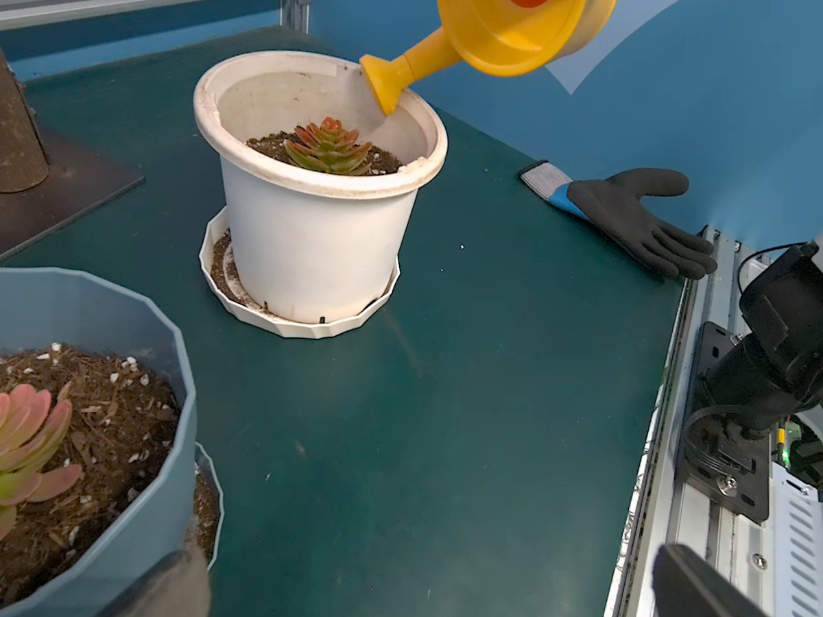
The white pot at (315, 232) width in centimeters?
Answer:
My estimate is 15.3 cm.
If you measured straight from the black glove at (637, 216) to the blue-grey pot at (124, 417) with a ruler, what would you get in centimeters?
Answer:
About 52.3 cm.
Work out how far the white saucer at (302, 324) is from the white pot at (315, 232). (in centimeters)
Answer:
I get 8.0 cm.
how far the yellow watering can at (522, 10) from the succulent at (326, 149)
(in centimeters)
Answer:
14.8 cm or so.
